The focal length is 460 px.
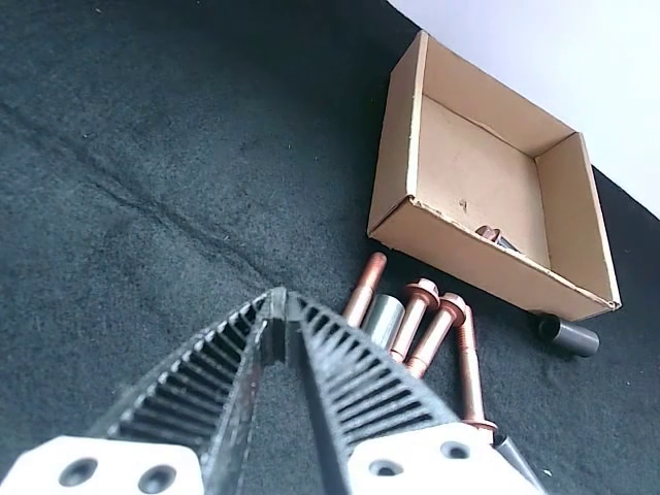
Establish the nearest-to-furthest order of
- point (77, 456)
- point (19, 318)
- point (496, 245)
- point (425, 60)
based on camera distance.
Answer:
point (77, 456) < point (19, 318) < point (496, 245) < point (425, 60)

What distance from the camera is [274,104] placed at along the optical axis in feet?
1.229

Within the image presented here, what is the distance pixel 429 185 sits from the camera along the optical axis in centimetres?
40.8

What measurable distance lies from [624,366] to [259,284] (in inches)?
12.60

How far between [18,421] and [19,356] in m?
0.030

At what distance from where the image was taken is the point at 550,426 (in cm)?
31.9

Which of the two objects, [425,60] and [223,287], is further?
[425,60]

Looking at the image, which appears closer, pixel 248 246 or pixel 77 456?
pixel 77 456

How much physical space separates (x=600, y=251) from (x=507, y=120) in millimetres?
175

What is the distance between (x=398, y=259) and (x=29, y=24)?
30.0cm

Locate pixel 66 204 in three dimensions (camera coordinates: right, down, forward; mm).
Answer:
(-142, -22, 251)

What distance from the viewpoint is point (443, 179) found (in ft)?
1.395

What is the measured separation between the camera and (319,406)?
3.76 inches

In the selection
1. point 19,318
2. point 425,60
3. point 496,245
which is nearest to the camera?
point 19,318

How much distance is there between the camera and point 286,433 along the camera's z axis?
23.0cm

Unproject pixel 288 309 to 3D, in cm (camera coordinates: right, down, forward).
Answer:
(-1.2, 1.7, 12.3)

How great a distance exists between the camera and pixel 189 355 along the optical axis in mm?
102

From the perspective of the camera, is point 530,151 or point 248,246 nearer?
point 248,246

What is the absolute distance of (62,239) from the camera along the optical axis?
0.777 feet

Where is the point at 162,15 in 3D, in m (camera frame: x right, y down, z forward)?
(-0.137, -0.184, 0.377)

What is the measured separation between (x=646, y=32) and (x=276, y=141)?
0.453 m

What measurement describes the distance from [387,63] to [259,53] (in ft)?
0.518

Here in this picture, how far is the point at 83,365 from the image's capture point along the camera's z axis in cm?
20.8
